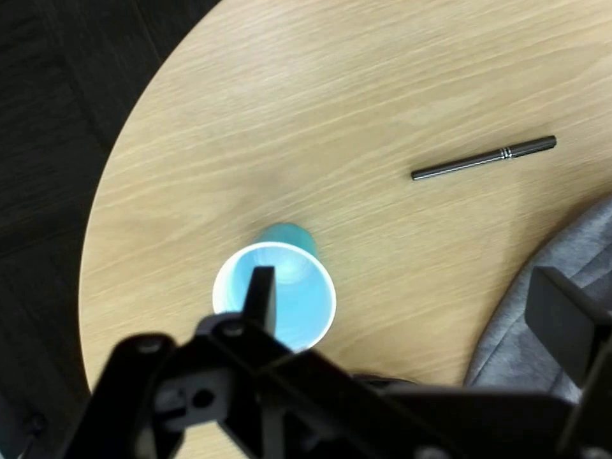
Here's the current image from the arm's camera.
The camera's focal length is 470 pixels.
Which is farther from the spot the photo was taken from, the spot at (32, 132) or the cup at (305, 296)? the spot at (32, 132)
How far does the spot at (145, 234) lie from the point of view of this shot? 0.472 meters
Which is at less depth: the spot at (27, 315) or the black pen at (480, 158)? the black pen at (480, 158)
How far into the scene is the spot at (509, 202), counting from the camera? 0.458 meters
